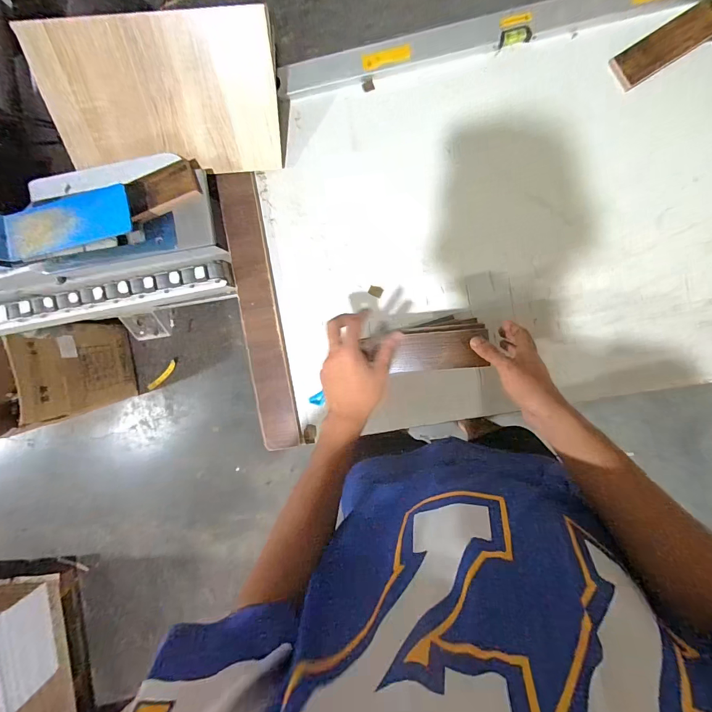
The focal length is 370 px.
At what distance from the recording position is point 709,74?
594 millimetres

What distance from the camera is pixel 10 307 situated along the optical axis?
715mm

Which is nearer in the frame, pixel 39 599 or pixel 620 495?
pixel 620 495

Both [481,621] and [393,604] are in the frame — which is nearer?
[481,621]

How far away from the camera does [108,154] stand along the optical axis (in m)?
0.668

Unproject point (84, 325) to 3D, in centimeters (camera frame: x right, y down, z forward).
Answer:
(-103.3, -12.1, 142.9)

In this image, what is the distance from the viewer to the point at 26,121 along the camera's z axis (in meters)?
1.037

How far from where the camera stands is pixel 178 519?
5.634 feet

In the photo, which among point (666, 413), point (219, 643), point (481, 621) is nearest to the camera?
point (481, 621)

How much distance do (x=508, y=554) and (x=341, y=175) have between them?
655 millimetres

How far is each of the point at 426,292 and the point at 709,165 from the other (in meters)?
0.519

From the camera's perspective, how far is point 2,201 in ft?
2.456

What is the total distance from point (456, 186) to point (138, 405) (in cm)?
161.0

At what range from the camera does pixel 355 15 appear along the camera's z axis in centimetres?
147.8

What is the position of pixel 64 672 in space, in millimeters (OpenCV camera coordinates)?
(-1201, 1300, 1613)

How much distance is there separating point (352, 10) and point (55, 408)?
1.888 m

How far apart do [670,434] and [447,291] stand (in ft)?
4.491

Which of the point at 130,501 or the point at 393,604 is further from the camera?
the point at 130,501

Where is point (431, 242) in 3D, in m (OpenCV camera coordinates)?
(0.142, -0.214, 0.686)

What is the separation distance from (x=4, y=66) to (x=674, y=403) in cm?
241.3

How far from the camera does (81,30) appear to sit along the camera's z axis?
558 millimetres

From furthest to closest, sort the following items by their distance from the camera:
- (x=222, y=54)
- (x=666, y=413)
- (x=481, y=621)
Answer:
(x=666, y=413), (x=222, y=54), (x=481, y=621)

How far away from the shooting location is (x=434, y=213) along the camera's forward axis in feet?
2.241
